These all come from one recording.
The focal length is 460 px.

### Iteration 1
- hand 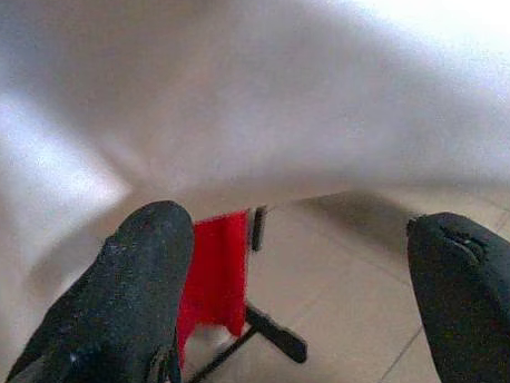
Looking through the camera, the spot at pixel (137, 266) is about 72 mm away.
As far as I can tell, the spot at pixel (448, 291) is 81 mm from the camera.
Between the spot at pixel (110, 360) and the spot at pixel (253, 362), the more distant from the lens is the spot at pixel (253, 362).
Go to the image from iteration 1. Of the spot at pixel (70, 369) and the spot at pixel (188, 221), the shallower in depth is the spot at pixel (70, 369).
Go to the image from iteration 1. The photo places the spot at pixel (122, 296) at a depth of 65 mm.

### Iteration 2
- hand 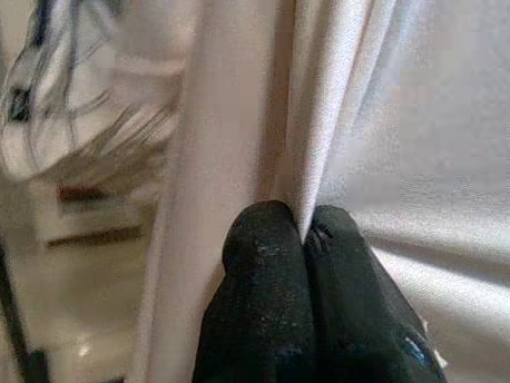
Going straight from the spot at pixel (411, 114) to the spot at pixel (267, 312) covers 55 mm.
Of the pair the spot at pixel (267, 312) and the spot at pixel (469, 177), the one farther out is the spot at pixel (469, 177).

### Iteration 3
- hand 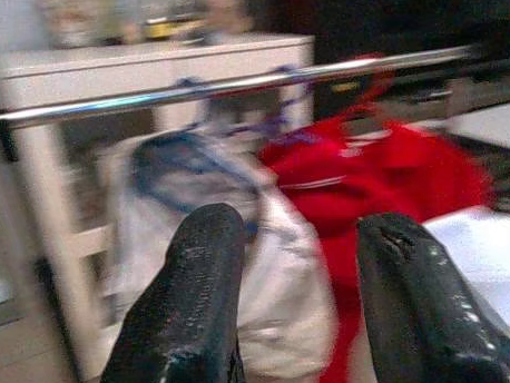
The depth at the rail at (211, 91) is 570 mm.
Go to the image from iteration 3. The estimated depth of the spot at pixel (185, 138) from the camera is 596 mm.
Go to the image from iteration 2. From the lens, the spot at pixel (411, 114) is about 93 mm away.
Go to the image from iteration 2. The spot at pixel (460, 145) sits 94 mm from the camera.
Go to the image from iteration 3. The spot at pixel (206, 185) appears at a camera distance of 609 mm.
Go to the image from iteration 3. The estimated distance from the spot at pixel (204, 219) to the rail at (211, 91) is 497 mm.
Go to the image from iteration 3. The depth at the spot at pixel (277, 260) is 524 mm.
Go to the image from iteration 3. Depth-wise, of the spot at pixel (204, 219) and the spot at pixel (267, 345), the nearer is the spot at pixel (204, 219).
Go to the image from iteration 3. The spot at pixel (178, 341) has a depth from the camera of 59 mm.
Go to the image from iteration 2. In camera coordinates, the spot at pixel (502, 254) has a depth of 99 mm.
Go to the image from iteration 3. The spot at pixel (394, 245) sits 78 mm from the camera.
